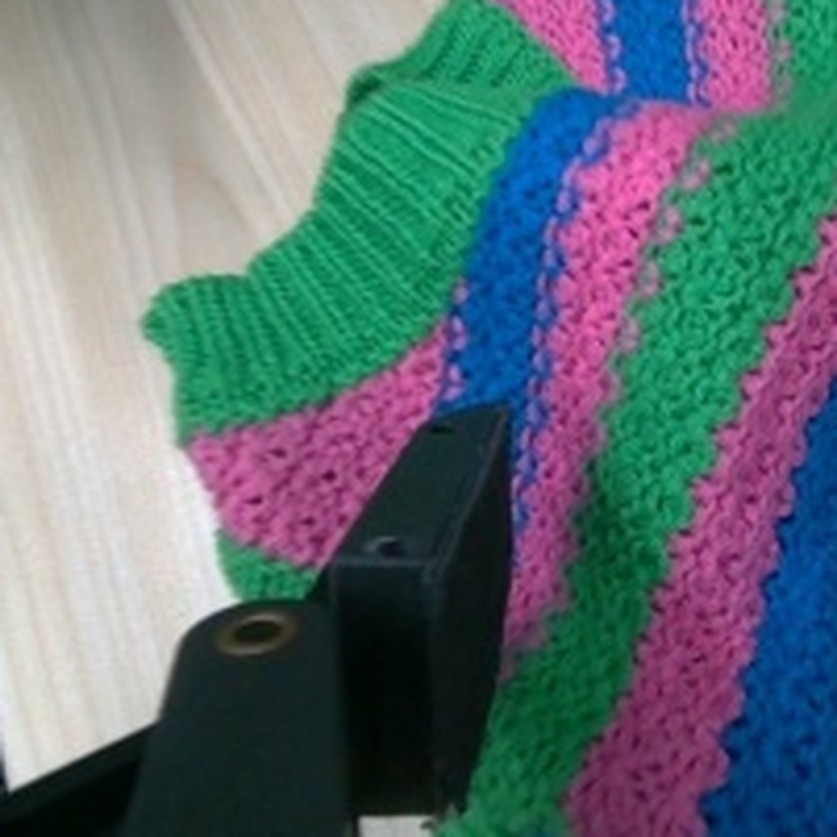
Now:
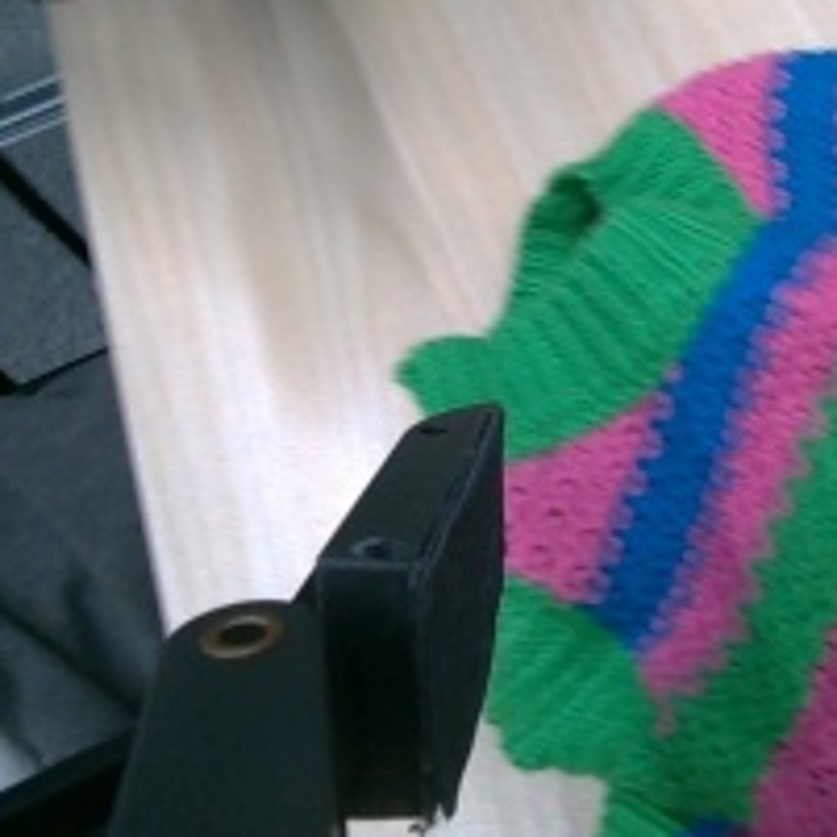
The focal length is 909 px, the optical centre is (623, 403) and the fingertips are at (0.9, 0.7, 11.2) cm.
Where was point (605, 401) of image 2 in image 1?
[391, 336]
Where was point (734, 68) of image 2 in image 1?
out of view
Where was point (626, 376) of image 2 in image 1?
[410, 302]
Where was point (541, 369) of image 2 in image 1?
[308, 304]
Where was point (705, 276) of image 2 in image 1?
[480, 166]
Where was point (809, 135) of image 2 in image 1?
[645, 0]
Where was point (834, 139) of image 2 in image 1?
[674, 1]
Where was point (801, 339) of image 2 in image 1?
[599, 229]
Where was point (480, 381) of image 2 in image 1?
[234, 325]
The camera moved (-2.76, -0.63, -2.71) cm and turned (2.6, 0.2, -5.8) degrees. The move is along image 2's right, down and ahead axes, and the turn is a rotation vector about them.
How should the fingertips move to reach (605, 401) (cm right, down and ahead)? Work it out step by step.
Match in image 1: (391, 336)
Lens distortion: small
Without the rotation = (391, 336) rotated by (-2.6, -0.2, 5.8) degrees = (394, 354)
Shift in x = 394 − 605 = -211 px
Pixels from centre = 394 − 623 = -229 px
Depth = (focal length × move right − pixels from centre × move ahead) ÷ shift = (909 × (-2.76) − (-229) × (-2.71)) ÷ (-211) = (-2508.84 − 620.59) ÷ (-211) = -3129.43 ÷ (-211) = 14.8 cm
Right of the camera = (x − centre x) × depth ÷ focal length = (605 − 623) × 14.8 ÷ 909 = -0.3 cm
Down from the camera = (y − centre y) × depth ÷ focal length = (401 − 403) × 14.8 ÷ 909 = 0.0 cm
Offset = (right, down, depth) − fingertips = (-0.3, 0.0, 14.8) − (0.9, 0.7, 11.2) = (-1.2, -0.7, 3.6) cm
Between the fingers? no
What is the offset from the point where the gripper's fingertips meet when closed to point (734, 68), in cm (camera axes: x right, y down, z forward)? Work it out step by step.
Match in image 1: out of view, so can't triangulate
Estimated depth ≈ 18.7 cm
Right of the camera = (x − centre x) × depth ÷ focal length = (734 − 623) × 18.7 ÷ 909 = 2.3 cm
Down from the camera = (y − centre y) × depth ÷ focal length = (68 − 403) × 18.7 ÷ 909 = -6.9 cm
Offset = (right, down, depth) − fingertips = (2.3, -6.9, 18.7) − (0.9, 0.7, 11.2) = (1.4, -7.6, 7.5) cm
Between the fingers? no
